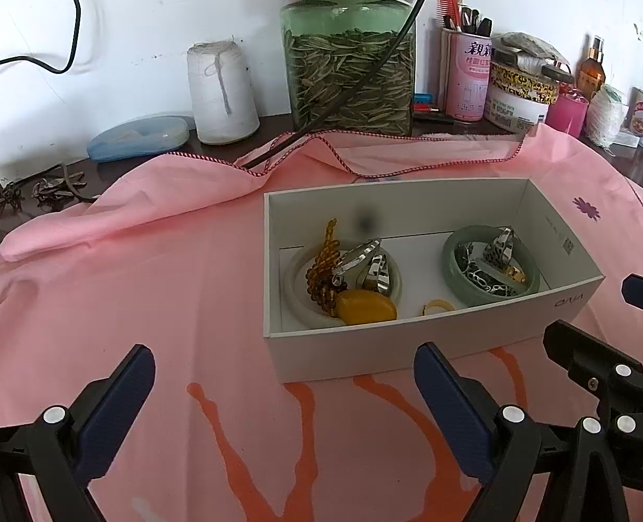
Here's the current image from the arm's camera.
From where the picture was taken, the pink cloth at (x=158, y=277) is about 19.8 cm away.
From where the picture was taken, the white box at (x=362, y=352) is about 13.4 cm away.
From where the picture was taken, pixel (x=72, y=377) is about 14.3 cm away.
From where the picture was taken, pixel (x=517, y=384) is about 14.1 cm away.
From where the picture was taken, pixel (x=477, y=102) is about 33.7 cm away.
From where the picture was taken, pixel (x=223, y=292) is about 18.9 cm away.
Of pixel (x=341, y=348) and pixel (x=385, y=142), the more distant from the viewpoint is pixel (x=385, y=142).
